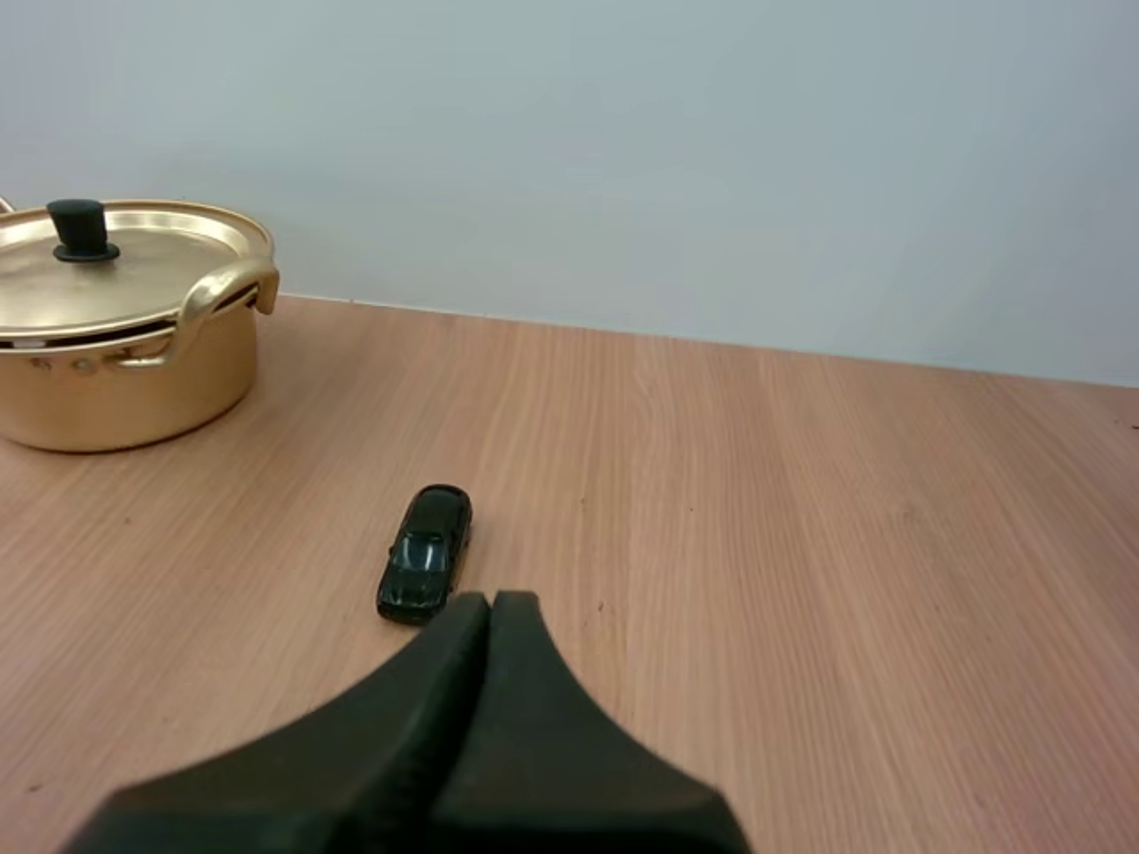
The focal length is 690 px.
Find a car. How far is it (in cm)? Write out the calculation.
Pixel: (426, 554)
Edges: (393, 544), (457, 564)
Size in pixels = √((457 − 393)² + (564 − 544)²) = 67 px
Actual size ≈ 2.8 cm
Distance = focal length × actual size ÷ size in pixels = 690 × 2.8 ÷ 67 = 28.8 cm
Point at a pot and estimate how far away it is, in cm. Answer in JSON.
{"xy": [116, 340], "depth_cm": 29.2}
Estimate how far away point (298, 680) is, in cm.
24.3
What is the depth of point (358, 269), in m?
0.48
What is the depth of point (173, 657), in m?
0.25
